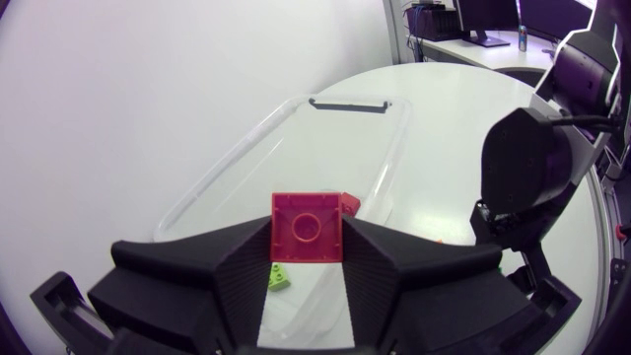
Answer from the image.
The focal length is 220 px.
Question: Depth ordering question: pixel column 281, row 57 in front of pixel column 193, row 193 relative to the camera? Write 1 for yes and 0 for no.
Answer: 0

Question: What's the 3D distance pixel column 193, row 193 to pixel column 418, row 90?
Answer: ~667 millimeters

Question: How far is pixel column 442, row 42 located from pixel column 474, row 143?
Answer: ~980 millimeters

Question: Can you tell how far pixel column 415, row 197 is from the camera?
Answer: ~340 millimeters

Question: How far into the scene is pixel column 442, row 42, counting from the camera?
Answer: ~987 millimeters

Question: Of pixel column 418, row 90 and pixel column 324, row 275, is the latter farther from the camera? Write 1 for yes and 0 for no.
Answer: 0

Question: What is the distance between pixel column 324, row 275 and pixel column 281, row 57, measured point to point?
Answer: ~649 millimeters

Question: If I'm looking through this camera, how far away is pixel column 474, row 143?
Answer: ~382 millimeters

